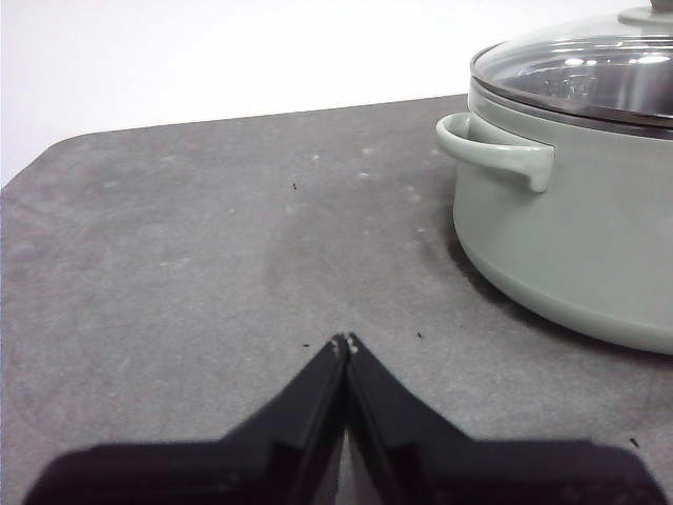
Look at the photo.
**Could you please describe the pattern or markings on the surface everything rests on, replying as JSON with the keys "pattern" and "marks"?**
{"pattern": "mottled grey", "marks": "a few small dark specks and some faint lighter patches"}

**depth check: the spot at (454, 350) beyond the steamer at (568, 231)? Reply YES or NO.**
YES.

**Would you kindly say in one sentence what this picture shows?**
A pale green pot with a clear lid stands at the right of a grey, mottled surface, with the dark fingers of a gripper in the foreground and a plain white background behind.

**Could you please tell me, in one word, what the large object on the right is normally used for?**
Cooking

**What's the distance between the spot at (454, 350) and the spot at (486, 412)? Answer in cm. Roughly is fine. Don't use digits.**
Five centimetres.

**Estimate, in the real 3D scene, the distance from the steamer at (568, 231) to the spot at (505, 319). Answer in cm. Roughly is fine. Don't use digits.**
Eight centimetres.

